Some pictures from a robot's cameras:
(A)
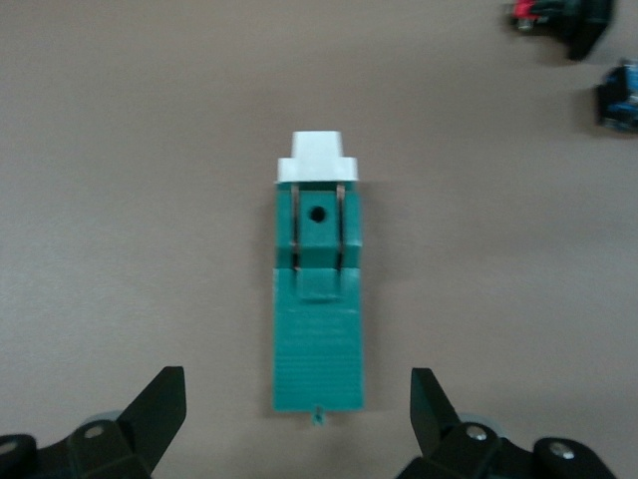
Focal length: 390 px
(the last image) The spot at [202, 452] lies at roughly 196 mm from the camera.
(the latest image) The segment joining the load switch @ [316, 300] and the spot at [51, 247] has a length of 157 mm.
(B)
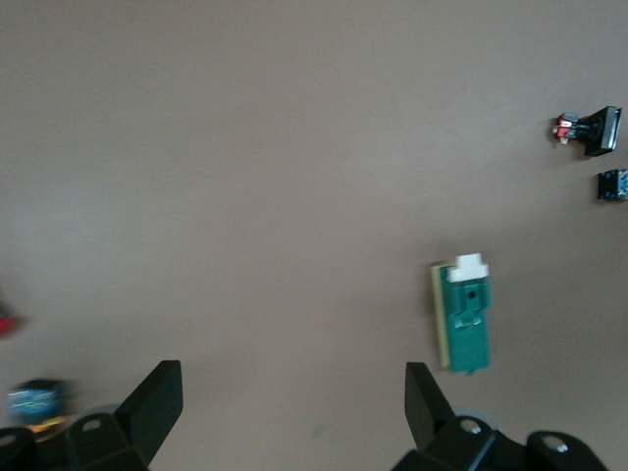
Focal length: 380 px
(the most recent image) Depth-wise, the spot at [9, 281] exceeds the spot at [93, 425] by 299 mm.
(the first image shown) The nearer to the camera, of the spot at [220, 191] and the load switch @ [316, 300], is the load switch @ [316, 300].
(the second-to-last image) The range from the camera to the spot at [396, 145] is 250 mm.
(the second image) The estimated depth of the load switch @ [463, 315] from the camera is 418 mm.
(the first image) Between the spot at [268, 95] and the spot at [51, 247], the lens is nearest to the spot at [51, 247].
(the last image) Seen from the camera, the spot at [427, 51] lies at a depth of 441 mm.
